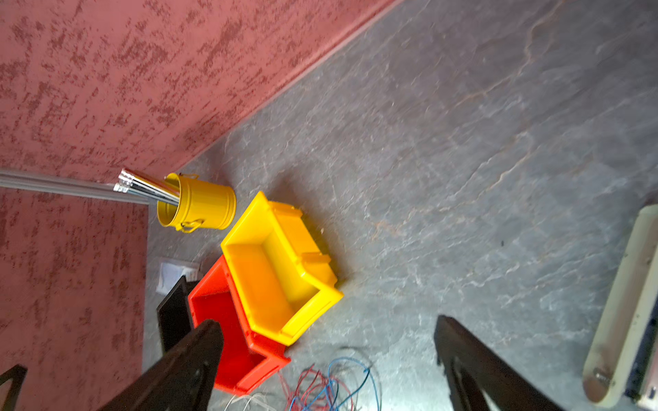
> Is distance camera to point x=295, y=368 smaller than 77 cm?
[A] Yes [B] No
A
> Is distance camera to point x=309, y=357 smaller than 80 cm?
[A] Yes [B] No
A
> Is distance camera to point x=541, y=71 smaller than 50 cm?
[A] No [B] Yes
B
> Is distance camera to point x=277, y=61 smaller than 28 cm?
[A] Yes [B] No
B
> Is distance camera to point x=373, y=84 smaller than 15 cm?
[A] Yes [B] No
B
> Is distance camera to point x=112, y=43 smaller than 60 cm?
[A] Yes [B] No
A
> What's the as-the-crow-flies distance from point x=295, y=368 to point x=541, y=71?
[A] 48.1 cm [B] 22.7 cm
A
